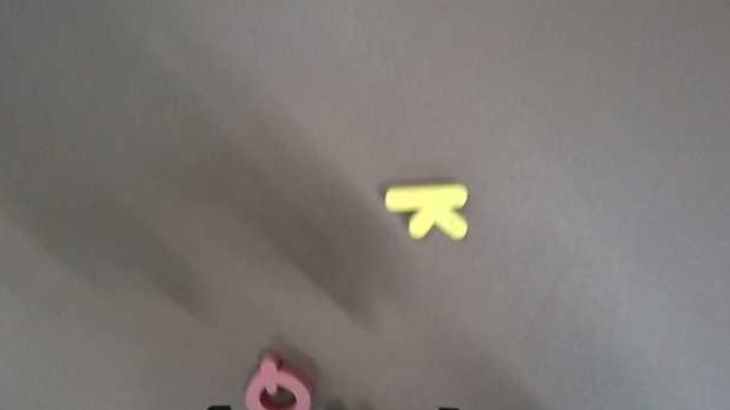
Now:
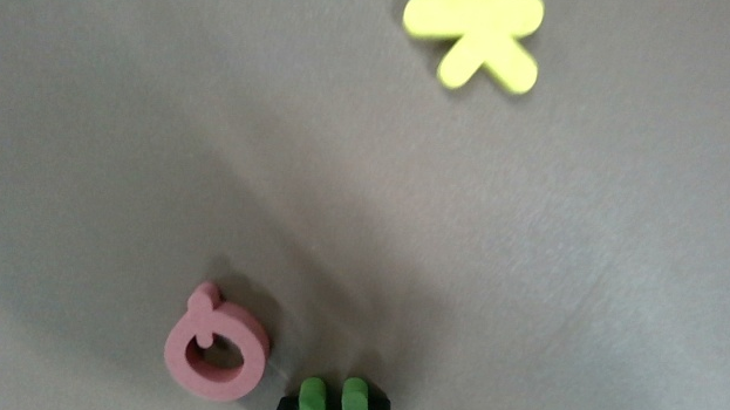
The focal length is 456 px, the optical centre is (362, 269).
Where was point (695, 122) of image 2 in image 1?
[570, 246]
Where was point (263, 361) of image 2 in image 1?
[308, 401]
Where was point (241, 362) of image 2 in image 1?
[295, 403]
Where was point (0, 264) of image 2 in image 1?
[140, 345]
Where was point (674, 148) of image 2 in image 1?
[559, 261]
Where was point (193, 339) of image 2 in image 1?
[264, 388]
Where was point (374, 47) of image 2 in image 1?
[370, 213]
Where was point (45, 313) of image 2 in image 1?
[166, 374]
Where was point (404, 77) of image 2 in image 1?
[389, 229]
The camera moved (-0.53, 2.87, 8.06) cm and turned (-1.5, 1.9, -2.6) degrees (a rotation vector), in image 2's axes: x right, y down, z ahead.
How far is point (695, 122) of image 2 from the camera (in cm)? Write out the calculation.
Match in image 1: (570, 246)
Lens distortion: small
With the camera's turn undone = (570, 246) rotated by (1.5, -1.9, 2.6) degrees = (553, 243)
Parallax in x = 553 - 695 = -142 px
Pixels from centre = 553 - 362 = 191 px
Depth = (focal length * move right - pixels from centre * move ahead) / parallax = (456 * (-0.53) - 191 * 8.06) / (-142) = (-241.68 - 1539.46) / (-142) = -1781.14 / (-142) = 12.5 cm
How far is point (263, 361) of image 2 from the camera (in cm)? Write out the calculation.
Match in image 1: (308, 401)
Lens distortion: small
With the camera's turn undone = (308, 401) rotated by (1.5, -1.9, 2.6) degrees = (287, 386)
Parallax in y = 386 - 361 = 25 px
Pixels from centre = 386 - 269 = 117 px
Depth = (focal length * move down - pixels from centre * move ahead) / parallax = (456 * 2.87 - 117 * 8.06) / 25 = (1308.72 - 943.02) / 25 = 365.7 / 25 = 14.6 cm
